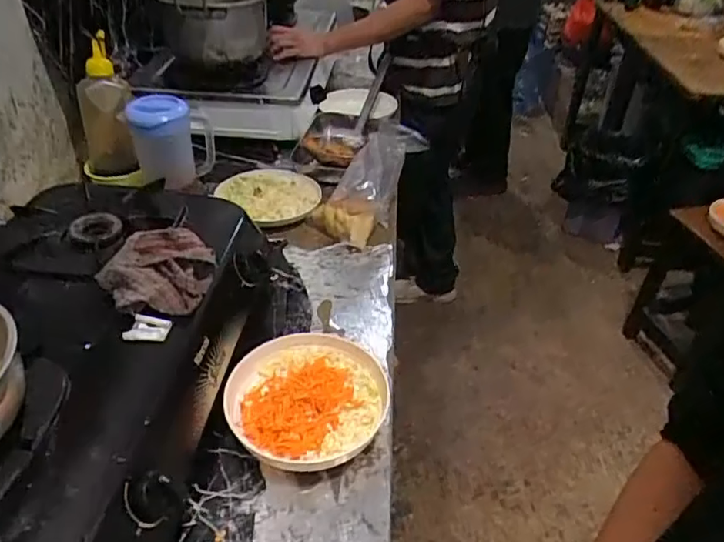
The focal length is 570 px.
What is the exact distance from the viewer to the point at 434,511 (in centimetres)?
141.5

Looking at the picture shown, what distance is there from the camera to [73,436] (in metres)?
0.545

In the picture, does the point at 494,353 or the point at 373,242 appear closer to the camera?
the point at 373,242

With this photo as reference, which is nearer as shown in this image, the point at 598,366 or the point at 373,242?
the point at 373,242

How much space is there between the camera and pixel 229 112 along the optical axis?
112.3cm

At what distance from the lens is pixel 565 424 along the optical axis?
62.68 inches

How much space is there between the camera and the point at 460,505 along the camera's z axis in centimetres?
142.3

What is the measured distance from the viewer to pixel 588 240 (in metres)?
2.025

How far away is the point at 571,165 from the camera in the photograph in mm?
2085

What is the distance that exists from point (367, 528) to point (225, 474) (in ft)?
0.546

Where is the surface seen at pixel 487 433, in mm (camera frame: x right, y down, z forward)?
(345, 444, 1570)

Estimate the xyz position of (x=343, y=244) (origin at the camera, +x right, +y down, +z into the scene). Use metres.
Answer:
(-0.031, -0.044, 0.943)

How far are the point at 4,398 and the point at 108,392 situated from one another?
4.94 inches

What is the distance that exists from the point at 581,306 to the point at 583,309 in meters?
0.011

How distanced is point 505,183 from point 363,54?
1.218m

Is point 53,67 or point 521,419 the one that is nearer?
point 53,67

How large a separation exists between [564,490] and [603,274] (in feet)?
2.660

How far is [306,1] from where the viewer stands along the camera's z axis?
1656 millimetres

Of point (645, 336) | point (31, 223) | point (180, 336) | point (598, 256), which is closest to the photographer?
point (180, 336)

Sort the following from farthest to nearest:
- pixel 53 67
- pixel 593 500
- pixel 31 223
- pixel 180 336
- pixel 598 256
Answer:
pixel 598 256, pixel 593 500, pixel 53 67, pixel 31 223, pixel 180 336

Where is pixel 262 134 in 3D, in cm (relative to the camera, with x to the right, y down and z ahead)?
(-20.0, -27.4, 114.8)

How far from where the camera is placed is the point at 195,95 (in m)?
1.107

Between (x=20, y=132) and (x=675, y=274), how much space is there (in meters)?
1.823
